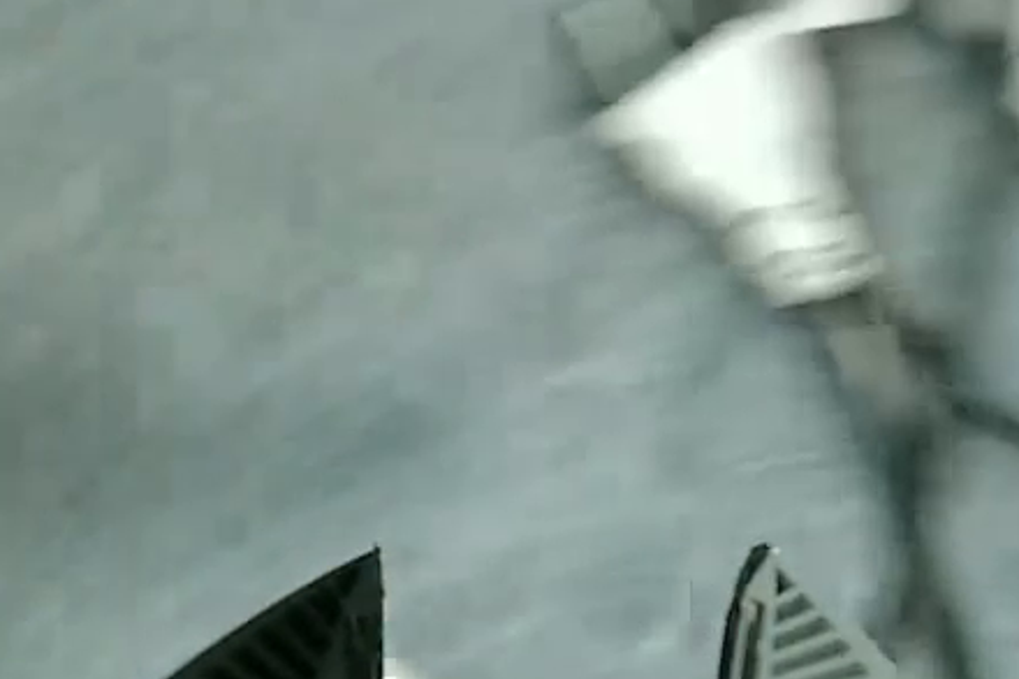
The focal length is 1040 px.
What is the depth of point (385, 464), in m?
0.168
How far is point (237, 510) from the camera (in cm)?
17.3
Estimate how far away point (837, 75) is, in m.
0.146
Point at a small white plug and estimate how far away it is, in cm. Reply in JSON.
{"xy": [728, 133], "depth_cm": 13.8}
